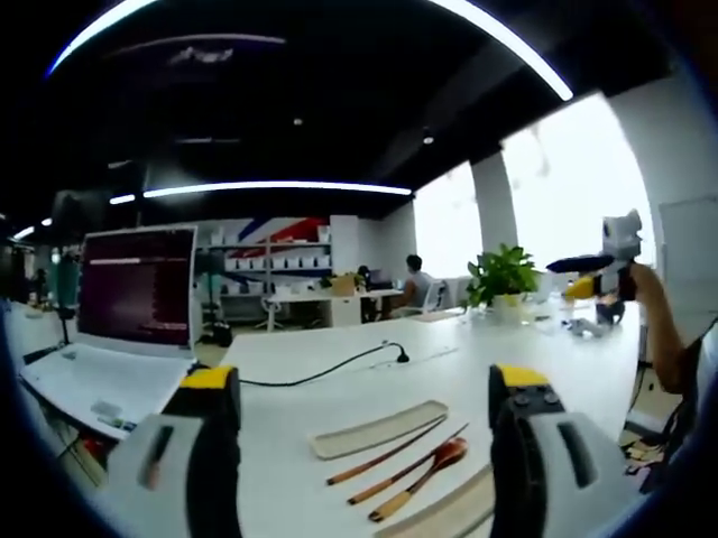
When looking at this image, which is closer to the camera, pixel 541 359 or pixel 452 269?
pixel 541 359

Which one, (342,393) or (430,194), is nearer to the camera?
(342,393)

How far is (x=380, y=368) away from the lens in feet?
1.952

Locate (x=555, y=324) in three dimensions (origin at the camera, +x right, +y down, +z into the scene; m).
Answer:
(0.800, 0.249, 0.725)

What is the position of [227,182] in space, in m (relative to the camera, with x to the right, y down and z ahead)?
(-2.298, -1.378, 3.202)

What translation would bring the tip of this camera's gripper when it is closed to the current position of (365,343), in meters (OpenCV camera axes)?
(-0.002, 0.243, 0.725)

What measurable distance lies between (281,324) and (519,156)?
455.5cm

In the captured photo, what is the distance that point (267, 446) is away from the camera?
0.250m

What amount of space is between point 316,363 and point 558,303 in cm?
148.3

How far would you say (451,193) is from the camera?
3.551m

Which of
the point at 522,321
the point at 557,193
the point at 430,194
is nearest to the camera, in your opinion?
the point at 522,321

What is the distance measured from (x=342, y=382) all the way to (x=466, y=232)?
129.70 inches

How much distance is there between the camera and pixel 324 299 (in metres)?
2.958

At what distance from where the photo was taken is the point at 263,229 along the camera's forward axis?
4.910 meters

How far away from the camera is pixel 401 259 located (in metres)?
5.040

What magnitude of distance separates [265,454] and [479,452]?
0.302 meters

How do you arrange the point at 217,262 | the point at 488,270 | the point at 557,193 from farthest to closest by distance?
the point at 217,262
the point at 557,193
the point at 488,270

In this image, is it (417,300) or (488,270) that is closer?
(488,270)

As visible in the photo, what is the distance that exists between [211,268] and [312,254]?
242.6cm

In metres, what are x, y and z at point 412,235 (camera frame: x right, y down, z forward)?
(0.933, -0.602, 4.674)

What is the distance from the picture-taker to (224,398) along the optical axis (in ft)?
0.229

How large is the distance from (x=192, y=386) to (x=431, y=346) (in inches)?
30.44

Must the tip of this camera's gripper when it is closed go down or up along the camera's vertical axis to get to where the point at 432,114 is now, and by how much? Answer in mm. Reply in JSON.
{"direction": "up", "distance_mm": 1779}

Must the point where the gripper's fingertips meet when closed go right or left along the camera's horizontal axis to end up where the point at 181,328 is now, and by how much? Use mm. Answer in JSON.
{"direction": "left", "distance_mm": 313}

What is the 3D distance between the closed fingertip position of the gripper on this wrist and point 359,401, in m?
0.366

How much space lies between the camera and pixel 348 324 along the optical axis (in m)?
3.007

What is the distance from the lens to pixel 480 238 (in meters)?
3.023
